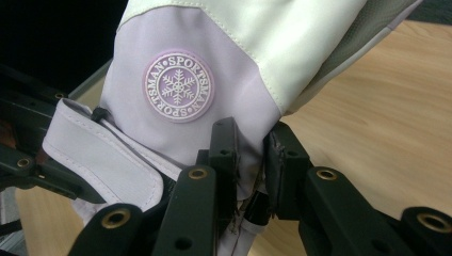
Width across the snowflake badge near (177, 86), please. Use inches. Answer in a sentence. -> The breadth of the snowflake badge near (177, 86) is about 1.1 inches.
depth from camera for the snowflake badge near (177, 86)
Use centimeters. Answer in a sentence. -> The estimated depth of the snowflake badge near (177, 86) from the camera is 9.4 centimeters.
